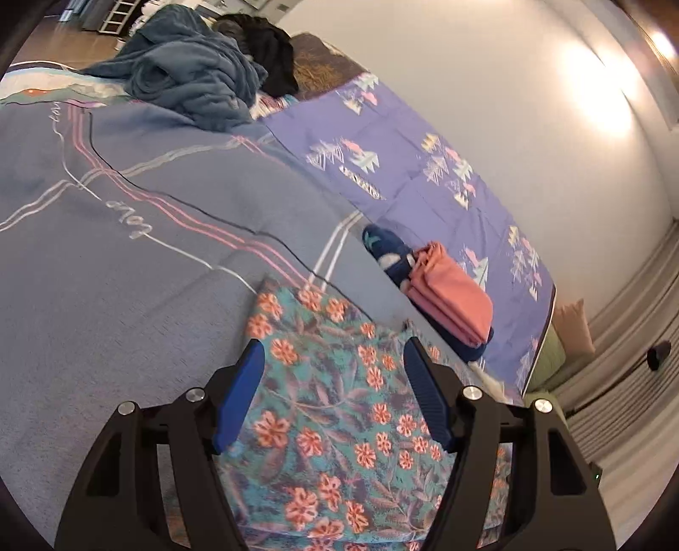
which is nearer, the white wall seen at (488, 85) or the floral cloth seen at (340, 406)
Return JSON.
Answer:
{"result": "floral cloth"}
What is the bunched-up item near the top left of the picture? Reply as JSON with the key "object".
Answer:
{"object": "blue-grey blanket"}
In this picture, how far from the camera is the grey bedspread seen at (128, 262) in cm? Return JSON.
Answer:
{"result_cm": 13.9}
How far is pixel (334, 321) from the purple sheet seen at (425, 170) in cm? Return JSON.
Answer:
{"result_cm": 92.5}
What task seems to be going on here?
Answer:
Someone or a robot seems to be folding laundry on a bed.
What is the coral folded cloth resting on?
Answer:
dark blue folded fabric
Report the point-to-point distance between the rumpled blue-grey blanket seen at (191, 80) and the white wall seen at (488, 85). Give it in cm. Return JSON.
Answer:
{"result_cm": 127.3}
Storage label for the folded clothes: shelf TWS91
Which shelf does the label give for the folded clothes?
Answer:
shelf TWS91
